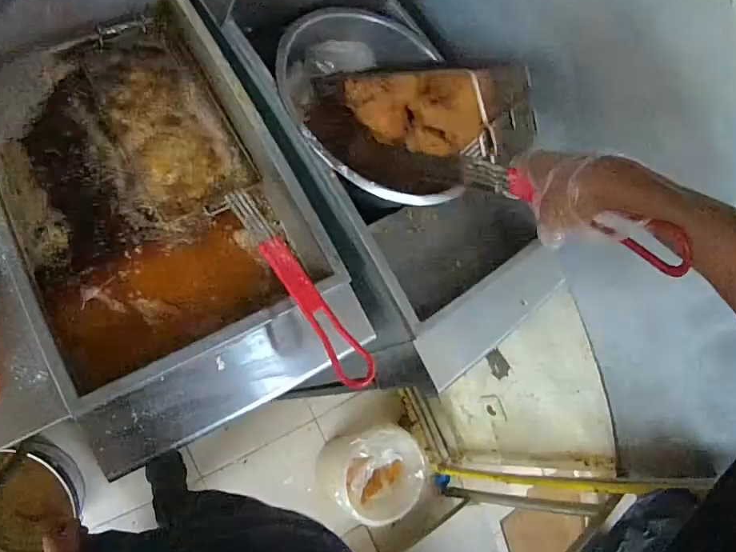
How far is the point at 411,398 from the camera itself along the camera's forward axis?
152.6 cm

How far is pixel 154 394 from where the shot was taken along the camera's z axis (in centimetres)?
51.8

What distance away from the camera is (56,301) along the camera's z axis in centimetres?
54.1

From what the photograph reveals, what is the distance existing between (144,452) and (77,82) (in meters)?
0.546

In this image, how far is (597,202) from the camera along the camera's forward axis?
34.4 cm

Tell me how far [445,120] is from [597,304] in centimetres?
57.4

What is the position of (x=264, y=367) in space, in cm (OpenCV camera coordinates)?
(-12.6, 11.2, 58.9)

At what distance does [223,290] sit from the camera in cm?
64.0

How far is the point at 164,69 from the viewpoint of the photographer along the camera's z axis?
2.236 feet

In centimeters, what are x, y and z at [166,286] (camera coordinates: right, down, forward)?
(-26.2, 1.3, 60.7)

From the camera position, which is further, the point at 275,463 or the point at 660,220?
the point at 275,463

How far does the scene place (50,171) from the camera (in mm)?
571

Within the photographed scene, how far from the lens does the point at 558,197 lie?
36.7 centimetres

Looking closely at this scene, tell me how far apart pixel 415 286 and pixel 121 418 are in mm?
504

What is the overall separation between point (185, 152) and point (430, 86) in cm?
36.7

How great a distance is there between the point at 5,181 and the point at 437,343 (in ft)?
2.151

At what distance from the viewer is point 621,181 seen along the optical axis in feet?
1.072

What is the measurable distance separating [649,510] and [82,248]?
44.26 inches

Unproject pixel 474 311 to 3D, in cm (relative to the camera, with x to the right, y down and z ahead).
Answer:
(16.4, 5.3, 74.6)
